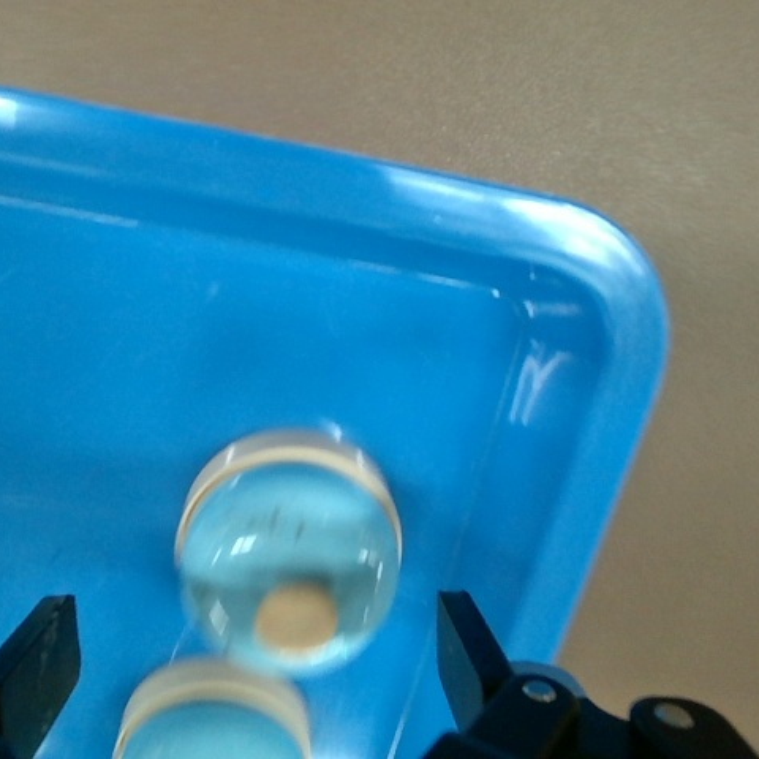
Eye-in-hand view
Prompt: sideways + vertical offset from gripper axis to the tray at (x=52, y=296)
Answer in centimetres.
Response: 5.5 cm left, 8.2 cm up.

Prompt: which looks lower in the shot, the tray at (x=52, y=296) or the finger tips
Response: The finger tips.

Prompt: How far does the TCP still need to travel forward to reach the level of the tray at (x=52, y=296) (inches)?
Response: About 0.4 in.

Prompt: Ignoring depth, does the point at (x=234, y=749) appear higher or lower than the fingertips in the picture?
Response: Lower.

